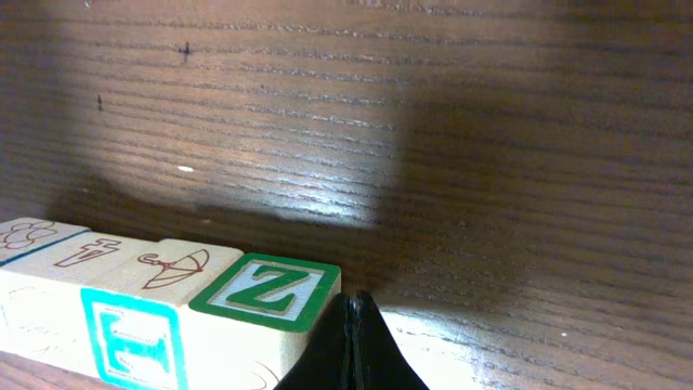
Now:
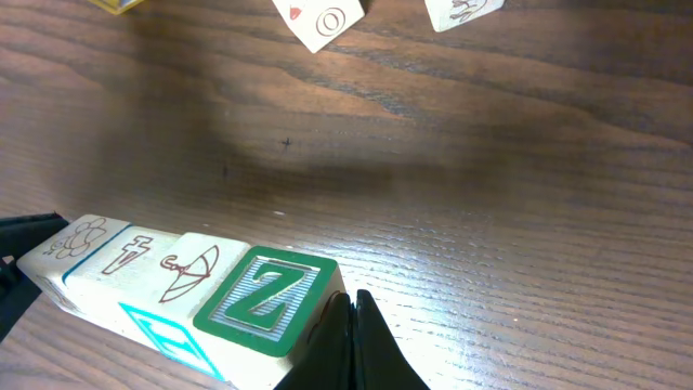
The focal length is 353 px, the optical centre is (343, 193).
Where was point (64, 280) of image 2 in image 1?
moved
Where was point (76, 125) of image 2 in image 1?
out of view
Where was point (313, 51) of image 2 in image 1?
out of view
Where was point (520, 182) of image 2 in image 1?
[591, 103]
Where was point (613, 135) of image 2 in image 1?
out of view
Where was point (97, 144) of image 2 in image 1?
out of view
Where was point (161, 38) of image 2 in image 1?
out of view
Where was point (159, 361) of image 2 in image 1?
[54, 375]
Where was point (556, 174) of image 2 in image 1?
[663, 85]
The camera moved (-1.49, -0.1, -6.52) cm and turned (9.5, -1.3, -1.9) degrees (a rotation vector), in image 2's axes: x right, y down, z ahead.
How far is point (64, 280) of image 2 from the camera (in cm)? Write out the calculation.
Same point in image 1: it moved, so can't triangulate
Depth ~ 11.6 cm
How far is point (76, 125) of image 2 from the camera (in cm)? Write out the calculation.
Same point in image 1: out of view, so can't triangulate
Depth ~ 21.7 cm
